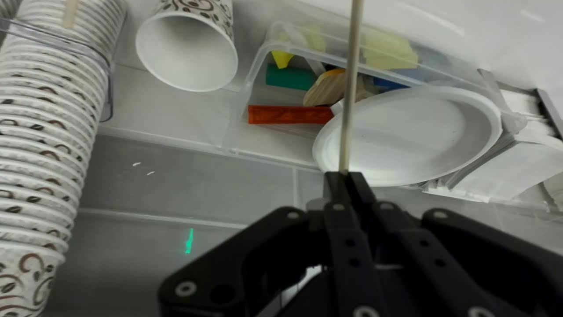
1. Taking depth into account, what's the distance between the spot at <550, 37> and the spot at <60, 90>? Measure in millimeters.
About 548 millimeters.
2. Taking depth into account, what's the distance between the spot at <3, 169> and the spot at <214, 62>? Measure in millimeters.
About 177 millimeters.
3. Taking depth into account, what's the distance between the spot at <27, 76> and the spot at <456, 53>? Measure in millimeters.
About 474 millimeters.
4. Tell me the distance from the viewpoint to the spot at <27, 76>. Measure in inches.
It's roughly 10.4 inches from the lens.
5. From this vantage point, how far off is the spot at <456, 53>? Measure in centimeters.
About 42.9 centimeters from the camera.
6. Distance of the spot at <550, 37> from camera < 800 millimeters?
Yes
